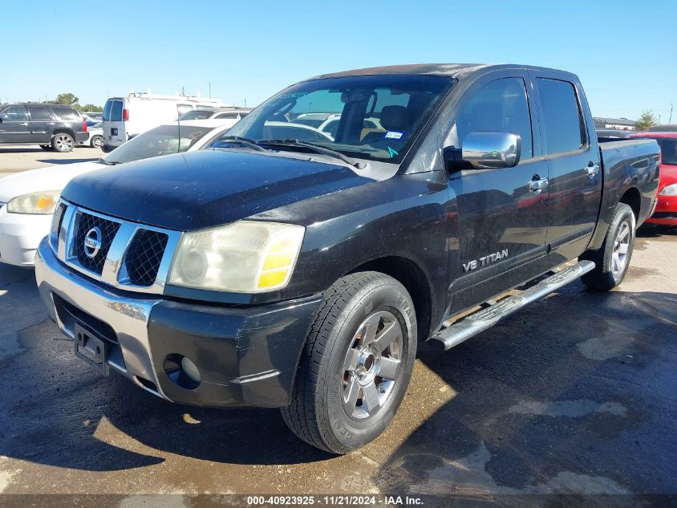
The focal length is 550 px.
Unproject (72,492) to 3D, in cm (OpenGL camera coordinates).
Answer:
(-114, -102, -239)

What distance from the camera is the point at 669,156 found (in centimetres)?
848

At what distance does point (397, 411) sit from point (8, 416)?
2.09 metres

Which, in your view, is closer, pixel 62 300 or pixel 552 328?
pixel 62 300

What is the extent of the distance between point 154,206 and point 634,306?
14.2 ft

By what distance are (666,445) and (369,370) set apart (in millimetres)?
1572

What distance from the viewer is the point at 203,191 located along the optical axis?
7.92 ft

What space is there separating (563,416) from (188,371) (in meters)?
2.07

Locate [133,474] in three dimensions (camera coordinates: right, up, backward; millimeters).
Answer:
(-929, -1000, -2516)

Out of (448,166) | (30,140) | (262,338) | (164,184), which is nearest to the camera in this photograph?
(262,338)

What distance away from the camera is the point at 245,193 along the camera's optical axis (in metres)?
2.39

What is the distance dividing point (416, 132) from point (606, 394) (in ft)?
6.38

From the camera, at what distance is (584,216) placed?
436 centimetres

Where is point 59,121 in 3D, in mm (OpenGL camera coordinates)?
(-10392, 4935, -20695)

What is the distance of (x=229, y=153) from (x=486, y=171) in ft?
4.89

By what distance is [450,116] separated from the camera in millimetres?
3062

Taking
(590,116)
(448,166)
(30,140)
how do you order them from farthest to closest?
(30,140), (590,116), (448,166)

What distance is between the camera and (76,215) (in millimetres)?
2771

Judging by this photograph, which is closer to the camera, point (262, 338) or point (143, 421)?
point (262, 338)

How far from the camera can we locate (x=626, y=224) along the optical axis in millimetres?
5283

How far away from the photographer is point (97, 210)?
2.59m

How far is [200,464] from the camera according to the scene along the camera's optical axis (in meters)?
2.59

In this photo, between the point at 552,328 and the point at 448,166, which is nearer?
the point at 448,166
